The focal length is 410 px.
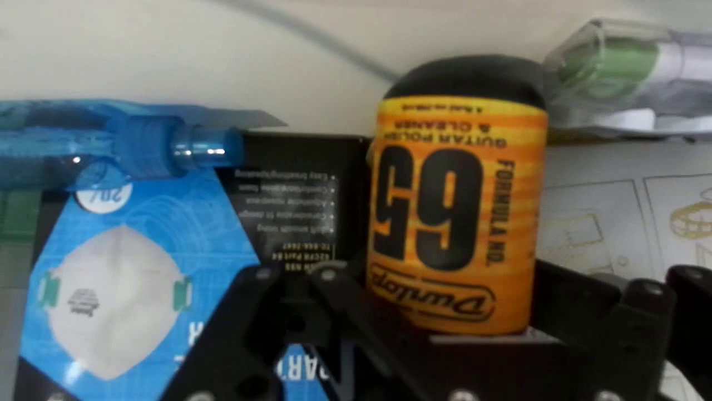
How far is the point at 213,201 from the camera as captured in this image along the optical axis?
0.576ft

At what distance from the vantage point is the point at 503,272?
0.345 ft

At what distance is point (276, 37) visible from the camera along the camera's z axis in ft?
0.333

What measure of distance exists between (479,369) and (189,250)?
0.133 meters

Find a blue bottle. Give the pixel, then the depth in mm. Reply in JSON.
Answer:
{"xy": [178, 148], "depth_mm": 138}

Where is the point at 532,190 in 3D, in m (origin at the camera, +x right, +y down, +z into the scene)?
(0.046, -0.003, 0.108)

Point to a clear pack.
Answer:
[622,73]

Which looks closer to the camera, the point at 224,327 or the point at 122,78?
the point at 224,327

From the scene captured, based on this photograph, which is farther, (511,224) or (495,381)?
(511,224)

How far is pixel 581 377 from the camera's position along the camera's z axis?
0.075 meters

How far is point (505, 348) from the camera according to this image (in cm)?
9.3

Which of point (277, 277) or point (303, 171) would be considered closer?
point (277, 277)

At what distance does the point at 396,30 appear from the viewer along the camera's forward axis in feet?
0.317

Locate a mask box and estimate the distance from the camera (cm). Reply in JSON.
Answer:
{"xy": [117, 300], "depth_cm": 17.1}

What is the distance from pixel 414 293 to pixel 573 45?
0.071 meters

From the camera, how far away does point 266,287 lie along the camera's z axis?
4.28 inches

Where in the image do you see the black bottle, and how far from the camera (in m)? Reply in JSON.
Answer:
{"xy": [456, 200], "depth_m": 0.104}

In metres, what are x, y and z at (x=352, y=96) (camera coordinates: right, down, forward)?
(-0.002, -0.036, 0.138)

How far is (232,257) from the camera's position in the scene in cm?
17.2

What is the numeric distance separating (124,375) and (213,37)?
5.62 inches

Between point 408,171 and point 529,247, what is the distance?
3.9cm
